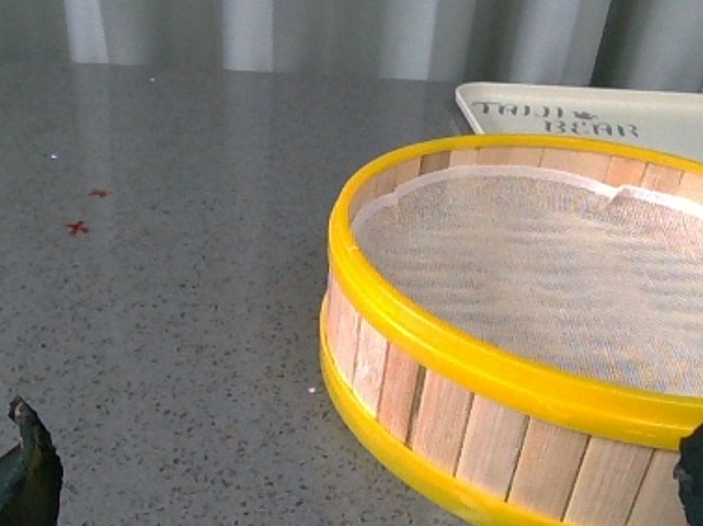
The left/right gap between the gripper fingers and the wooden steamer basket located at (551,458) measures 67 mm to the right.
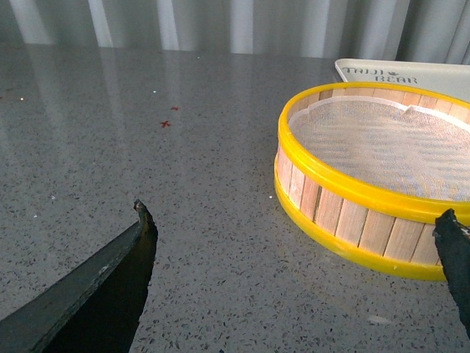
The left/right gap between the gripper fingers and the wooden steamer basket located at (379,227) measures 68 mm to the right.
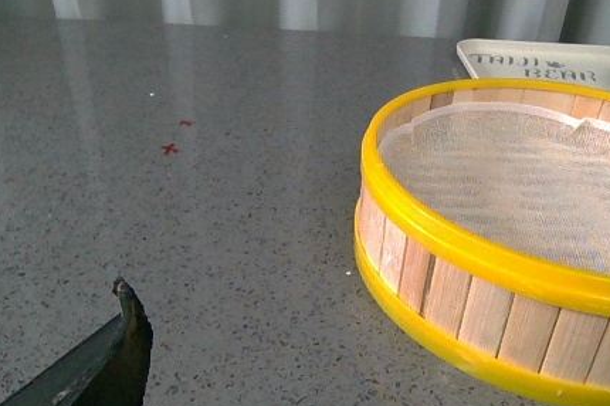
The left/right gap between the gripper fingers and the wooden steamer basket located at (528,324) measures 68 mm to the right.
